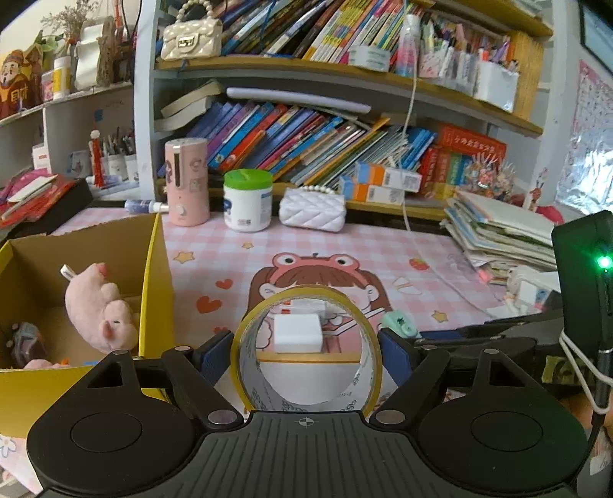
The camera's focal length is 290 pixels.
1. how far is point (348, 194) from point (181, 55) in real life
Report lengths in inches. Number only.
18.5
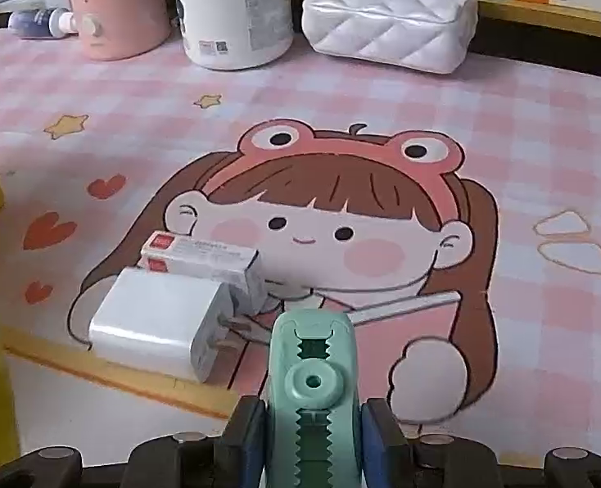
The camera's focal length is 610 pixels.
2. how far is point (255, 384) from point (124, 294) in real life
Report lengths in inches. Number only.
2.8
